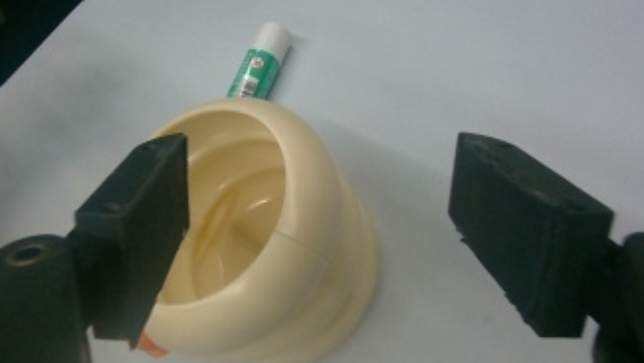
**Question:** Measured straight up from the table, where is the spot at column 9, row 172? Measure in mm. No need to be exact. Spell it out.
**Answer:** Zero millimetres.

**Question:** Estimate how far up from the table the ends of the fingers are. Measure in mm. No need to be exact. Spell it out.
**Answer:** One hundred twenty-eight millimetres.

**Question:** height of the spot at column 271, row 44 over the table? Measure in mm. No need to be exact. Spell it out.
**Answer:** Twenty-three millimetres.

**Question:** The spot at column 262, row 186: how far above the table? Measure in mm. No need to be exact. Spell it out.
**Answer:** Forty-six millimetres.

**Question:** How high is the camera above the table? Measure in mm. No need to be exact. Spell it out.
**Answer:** Two hundred twenty-one millimetres.

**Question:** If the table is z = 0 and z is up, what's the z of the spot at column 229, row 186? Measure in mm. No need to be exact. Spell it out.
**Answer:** Fifty-five millimetres.

